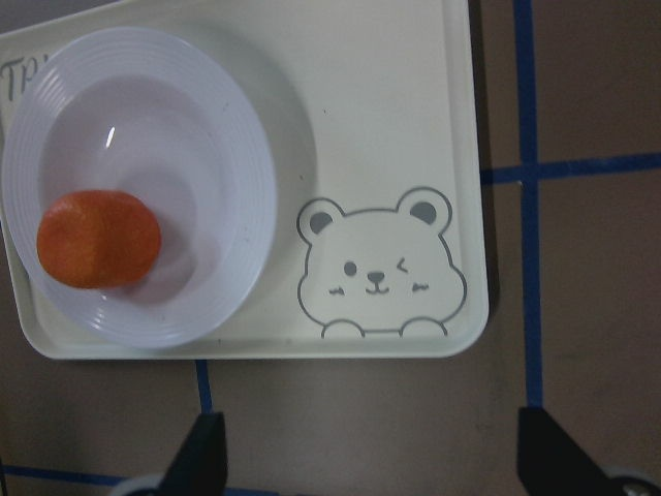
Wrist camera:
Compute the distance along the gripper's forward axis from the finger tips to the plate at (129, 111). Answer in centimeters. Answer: 19.9 cm
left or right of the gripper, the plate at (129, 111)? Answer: left
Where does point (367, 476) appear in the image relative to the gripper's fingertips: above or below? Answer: below
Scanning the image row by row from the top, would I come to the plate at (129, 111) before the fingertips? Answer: yes
